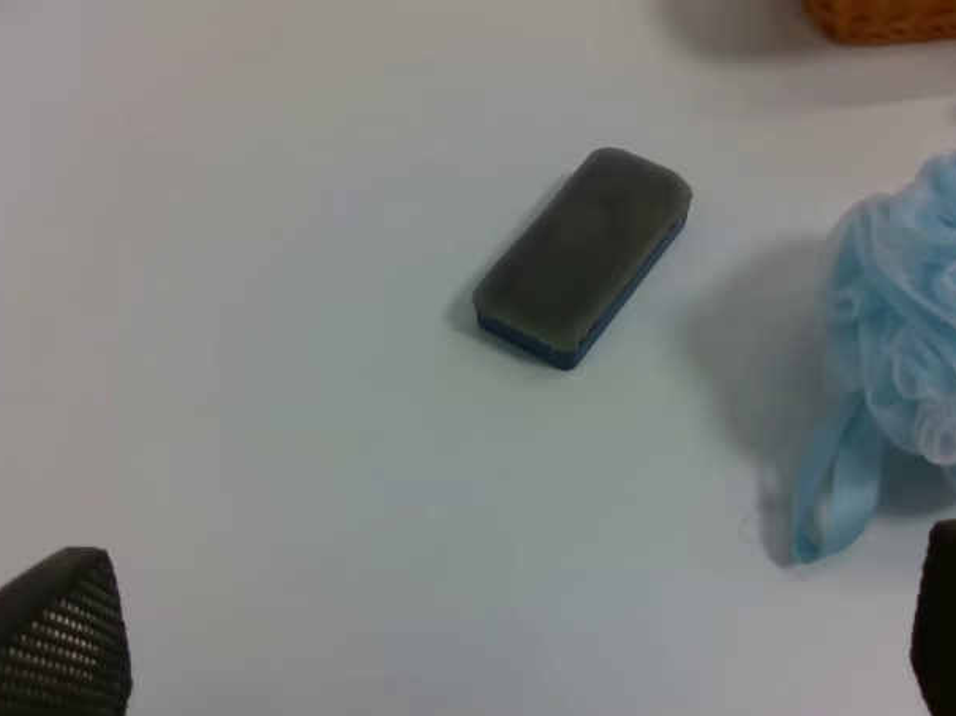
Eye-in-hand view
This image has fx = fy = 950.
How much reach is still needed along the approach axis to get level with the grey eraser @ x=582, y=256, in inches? 10 inches.
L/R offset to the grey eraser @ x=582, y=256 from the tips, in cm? 3 centimeters right.
